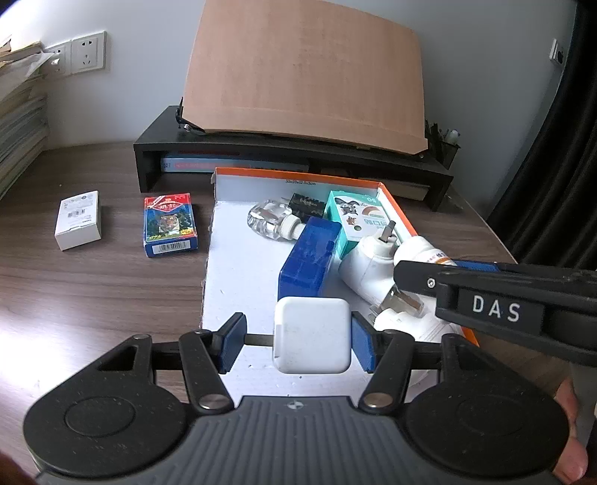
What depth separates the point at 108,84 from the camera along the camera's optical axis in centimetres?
37.8

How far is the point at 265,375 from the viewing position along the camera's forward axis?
20.2cm

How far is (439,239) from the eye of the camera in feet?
1.287

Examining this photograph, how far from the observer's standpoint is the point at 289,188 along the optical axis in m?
0.357

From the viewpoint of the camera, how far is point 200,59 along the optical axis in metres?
0.312

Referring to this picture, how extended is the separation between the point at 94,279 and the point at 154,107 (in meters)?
0.388

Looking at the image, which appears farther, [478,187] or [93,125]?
[478,187]

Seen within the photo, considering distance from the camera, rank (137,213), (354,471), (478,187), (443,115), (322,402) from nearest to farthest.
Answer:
1. (354,471)
2. (322,402)
3. (137,213)
4. (443,115)
5. (478,187)

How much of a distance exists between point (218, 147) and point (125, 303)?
0.216 m

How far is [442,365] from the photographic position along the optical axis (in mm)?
75

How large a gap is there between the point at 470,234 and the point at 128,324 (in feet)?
1.688

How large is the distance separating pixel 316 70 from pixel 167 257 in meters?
0.335

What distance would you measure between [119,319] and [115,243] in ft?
0.348

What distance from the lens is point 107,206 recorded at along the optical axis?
0.312 m

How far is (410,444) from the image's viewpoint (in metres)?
0.045

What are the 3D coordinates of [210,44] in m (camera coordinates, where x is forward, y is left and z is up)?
(0.309, 0.129, 0.309)

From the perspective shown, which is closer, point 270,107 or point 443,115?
point 270,107

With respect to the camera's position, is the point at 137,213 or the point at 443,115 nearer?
the point at 137,213

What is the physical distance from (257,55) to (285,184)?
0.207 meters

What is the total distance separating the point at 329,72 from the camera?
14.00 inches

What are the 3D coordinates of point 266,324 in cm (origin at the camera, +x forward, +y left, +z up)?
(23.6, 2.7, -6.0)

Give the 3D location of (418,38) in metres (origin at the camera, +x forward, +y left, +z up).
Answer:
(0.371, -0.230, 0.410)

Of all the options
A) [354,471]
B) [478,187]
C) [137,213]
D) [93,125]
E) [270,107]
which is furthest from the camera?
[478,187]
